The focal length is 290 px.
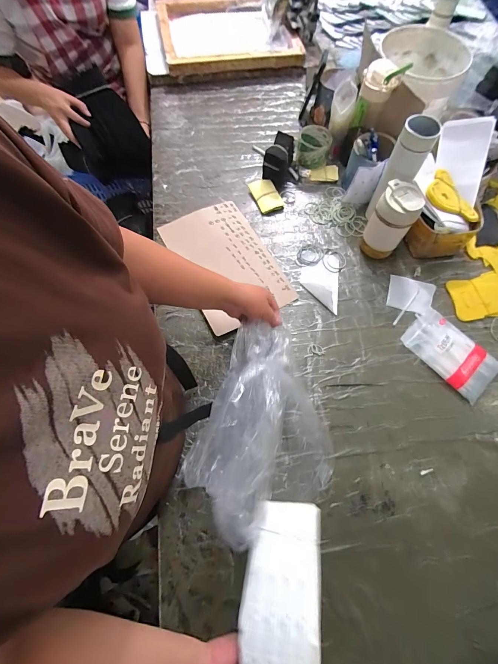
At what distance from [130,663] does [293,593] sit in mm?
193

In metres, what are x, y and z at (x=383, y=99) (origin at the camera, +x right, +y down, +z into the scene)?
(0.294, -0.505, 0.617)

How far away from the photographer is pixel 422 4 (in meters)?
0.98

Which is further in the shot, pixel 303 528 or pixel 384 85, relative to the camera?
pixel 384 85

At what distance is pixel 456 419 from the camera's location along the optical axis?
0.53 metres

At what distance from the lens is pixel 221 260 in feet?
2.23

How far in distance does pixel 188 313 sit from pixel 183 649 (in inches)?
19.39

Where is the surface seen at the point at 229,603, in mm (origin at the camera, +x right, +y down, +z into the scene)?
(-29, 411, 455)

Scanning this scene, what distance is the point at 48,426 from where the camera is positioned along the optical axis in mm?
209

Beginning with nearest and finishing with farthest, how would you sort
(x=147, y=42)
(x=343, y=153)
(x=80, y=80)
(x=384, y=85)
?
(x=384, y=85) < (x=343, y=153) < (x=80, y=80) < (x=147, y=42)

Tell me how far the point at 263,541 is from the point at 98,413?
33.4 centimetres

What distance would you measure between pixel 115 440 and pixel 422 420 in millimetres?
527

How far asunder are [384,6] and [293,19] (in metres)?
0.38

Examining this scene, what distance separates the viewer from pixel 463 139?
1.999ft

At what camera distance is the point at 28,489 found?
0.20 m

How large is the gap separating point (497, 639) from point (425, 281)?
0.61 meters

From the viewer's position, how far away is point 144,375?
0.892 feet

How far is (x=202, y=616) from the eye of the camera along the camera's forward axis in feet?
1.45

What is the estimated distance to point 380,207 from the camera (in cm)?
57.1

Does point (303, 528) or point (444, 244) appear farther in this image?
point (444, 244)

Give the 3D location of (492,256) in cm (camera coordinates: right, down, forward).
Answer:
(56.7, -17.7, 65.2)

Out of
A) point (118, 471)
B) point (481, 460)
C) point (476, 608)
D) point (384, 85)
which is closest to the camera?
point (118, 471)

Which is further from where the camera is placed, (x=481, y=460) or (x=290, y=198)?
(x=290, y=198)
